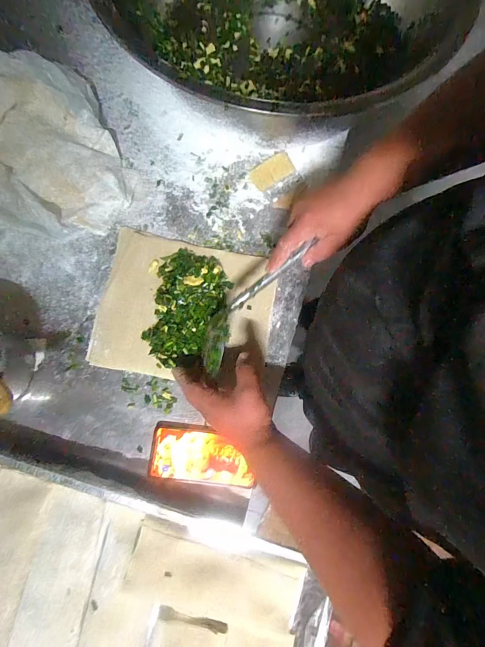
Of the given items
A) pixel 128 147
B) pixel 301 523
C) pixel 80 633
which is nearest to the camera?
pixel 301 523

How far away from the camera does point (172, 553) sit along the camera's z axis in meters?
0.424

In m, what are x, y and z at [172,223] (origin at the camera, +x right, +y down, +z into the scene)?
(-0.119, -0.170, 0.541)

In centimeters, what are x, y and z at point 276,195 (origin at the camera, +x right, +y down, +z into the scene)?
(5.9, -22.1, 54.9)

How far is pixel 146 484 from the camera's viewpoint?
44.6cm

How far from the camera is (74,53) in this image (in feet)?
1.943

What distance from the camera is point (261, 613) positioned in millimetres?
419

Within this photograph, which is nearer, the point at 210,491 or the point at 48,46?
the point at 210,491

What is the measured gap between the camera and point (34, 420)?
1.550 feet

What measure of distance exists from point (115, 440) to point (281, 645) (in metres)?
0.349

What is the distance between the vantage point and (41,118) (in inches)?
20.20

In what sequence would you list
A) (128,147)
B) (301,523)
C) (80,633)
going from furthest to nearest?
(128,147)
(80,633)
(301,523)

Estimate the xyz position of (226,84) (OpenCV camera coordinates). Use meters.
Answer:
(-0.030, -0.433, 0.576)

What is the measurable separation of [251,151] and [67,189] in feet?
1.046

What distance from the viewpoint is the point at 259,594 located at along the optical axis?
16.61 inches

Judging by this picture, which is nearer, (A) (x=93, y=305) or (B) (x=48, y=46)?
(A) (x=93, y=305)

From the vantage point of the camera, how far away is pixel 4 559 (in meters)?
0.423

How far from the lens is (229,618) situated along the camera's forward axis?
0.413 m

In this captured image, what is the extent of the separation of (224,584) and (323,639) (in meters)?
0.138

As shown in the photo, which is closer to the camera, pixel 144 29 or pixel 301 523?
pixel 301 523

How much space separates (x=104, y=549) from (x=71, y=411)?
7.68 inches

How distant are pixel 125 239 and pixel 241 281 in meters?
0.205

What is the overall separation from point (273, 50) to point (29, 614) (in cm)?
98.1
